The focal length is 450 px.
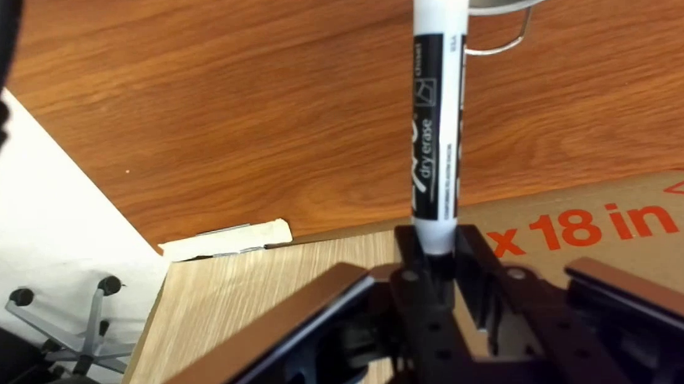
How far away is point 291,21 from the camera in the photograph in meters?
0.243

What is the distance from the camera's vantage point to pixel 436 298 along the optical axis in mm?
110

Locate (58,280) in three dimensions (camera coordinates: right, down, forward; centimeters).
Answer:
(-99.9, 31.5, 164.8)

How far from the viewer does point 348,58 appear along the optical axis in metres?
0.254

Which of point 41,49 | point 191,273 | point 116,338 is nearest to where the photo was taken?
point 41,49

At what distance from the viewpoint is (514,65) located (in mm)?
248

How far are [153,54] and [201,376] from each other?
0.731ft

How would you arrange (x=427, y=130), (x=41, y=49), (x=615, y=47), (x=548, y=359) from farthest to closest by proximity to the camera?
(x=41, y=49) → (x=615, y=47) → (x=427, y=130) → (x=548, y=359)

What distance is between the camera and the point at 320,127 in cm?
28.6

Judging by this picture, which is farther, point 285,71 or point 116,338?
point 116,338

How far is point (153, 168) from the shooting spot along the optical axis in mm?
321

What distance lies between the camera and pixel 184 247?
0.374m

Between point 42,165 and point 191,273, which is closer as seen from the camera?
point 191,273

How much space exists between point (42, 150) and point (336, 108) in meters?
1.285

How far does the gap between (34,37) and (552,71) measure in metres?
0.288

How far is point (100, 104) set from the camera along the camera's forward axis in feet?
0.950

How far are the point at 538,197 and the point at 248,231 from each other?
0.703ft

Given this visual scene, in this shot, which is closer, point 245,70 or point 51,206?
point 245,70

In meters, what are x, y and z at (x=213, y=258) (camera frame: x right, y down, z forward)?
(-0.106, 0.056, 0.379)

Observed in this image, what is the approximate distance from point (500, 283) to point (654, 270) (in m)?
0.199

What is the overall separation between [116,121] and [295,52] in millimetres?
129

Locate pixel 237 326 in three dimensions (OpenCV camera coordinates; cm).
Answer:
(-7.6, 9.8, 33.1)

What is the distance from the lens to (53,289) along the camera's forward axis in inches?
66.34
